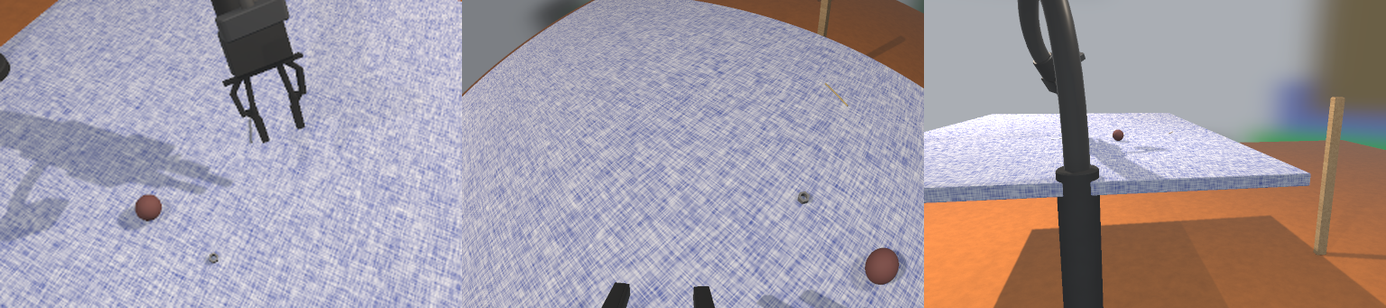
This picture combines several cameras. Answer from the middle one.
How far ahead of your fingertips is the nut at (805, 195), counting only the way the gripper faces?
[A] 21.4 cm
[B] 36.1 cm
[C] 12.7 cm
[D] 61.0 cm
C

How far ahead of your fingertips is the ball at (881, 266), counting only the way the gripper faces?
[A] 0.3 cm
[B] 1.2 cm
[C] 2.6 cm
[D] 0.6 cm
C

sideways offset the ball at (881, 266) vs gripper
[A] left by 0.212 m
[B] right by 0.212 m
B

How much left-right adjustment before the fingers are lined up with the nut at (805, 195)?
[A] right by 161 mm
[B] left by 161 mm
A

